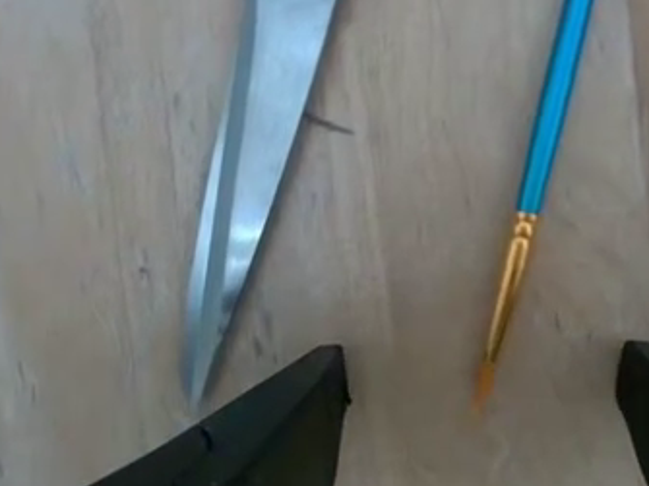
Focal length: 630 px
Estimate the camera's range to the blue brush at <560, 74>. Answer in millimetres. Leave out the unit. 81
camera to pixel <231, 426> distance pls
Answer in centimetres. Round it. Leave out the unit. 7
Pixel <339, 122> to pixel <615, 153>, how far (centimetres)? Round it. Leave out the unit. 4
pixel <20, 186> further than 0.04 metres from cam Yes.
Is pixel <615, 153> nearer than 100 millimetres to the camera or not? Yes.
